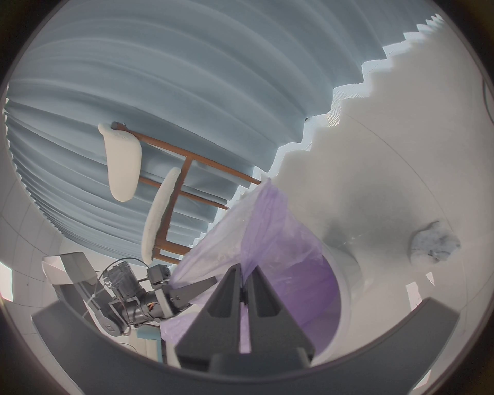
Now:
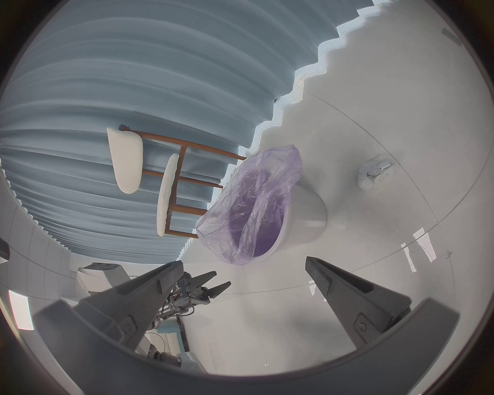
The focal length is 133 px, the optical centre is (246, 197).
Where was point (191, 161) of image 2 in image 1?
[196, 176]
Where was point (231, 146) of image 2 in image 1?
[245, 166]
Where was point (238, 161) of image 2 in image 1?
[251, 185]
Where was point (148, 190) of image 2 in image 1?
[144, 200]
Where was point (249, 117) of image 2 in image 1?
[273, 135]
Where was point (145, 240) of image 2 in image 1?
[138, 245]
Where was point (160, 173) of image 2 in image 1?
[159, 185]
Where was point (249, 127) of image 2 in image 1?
[270, 146]
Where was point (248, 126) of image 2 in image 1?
[270, 145]
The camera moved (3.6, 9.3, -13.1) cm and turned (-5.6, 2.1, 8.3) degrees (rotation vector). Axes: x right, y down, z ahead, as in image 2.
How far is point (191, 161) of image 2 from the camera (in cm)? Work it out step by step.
Match in image 1: (196, 176)
Lens distortion: small
With the camera's turn undone = (196, 176) rotated by (5.6, -2.1, -8.3) degrees = (186, 170)
Disparity in y = 170 − 161 = 9 px, too small to triangulate
Depth ≈ 81.8 cm
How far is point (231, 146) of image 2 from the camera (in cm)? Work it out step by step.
Match in image 1: (245, 166)
Lens distortion: small
With the camera's turn undone = (245, 166) rotated by (5.6, -2.1, -8.3) degrees = (234, 153)
Disparity in y = 153 − 146 = 7 px, too small to triangulate
Depth ≈ 80.0 cm
